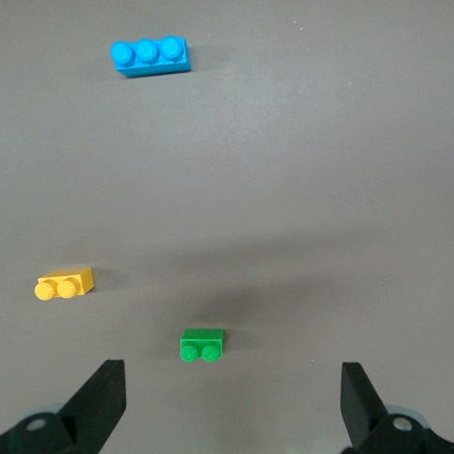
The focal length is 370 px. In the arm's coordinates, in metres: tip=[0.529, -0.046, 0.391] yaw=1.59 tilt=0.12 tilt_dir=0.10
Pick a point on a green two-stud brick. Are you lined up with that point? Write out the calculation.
Green two-stud brick: at (197, 342)
Where the gripper would land: (248, 217)
Gap right in the picture ≈ -0.080 m
Gap up in the picture ≈ -0.179 m
Picture right, in the arm's axes = (cos(yaw), sin(yaw)) = (cos(1.59), sin(1.59)) = (-0.019, 1.000)
Picture up, in the arm's axes = (-sin(yaw), cos(yaw)) = (-1.000, -0.019)
Move = gap right × picture right + gap up × picture up = -0.080 × (-0.019, 1.000) + (-0.179) × (-1.000, -0.019) = (0.181, -0.077) m
New position = tip + move = (0.529, -0.046) + (0.181, -0.077) = (0.710, -0.123) m
Distance to move = √(0.181² + (-0.077)²) = 0.197 m
Lined up (within 0.02 m)? 0.197 ≥ 0.02, so no
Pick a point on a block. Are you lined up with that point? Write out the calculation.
Block: at (147, 57)
Where the gripper would land: (248, 217)
Gap right in the picture ≈ -0.123 m
Gap up in the picture ≈ 0.217 m
Picture right, in the arm's axes = (cos(yaw), sin(yaw)) = (cos(1.59), sin(1.59)) = (-0.019, 1.000)
Picture up, in the arm's axes = (-sin(yaw), cos(yaw)) = (-1.000, -0.019)
Move = gap right × picture right + gap up × picture up = -0.123 × (-0.019, 1.000) + 0.217 × (-1.000, -0.019) = (-0.215, -0.127) m
New position = tip + move = (0.529, -0.046) + (-0.215, -0.127) = (0.314, -0.173) m
Distance to move = √((-0.215)² + (-0.127)²) = 0.250 m
Lined up (within 0.02 m)? 0.250 ≥ 0.02, so no
